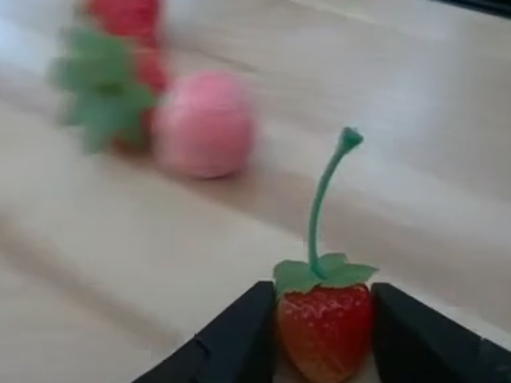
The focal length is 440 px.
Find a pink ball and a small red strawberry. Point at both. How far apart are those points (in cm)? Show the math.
Pink ball: at (204, 121), depth ~ 13.2 cm
Small red strawberry: at (325, 314), depth ~ 9.6 cm
Difference in the image plane ~ 6.1 cm
Depth difference = 13.2 - 9.6 = 3.6 cm
Total distance = sqrt(difference in the image plane**2 + depth difference**2) = sqrt(6.1**2 + 3.6**2) = 7.1 cm
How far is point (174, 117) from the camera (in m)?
0.13
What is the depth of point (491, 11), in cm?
24.6
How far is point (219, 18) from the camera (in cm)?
22.6
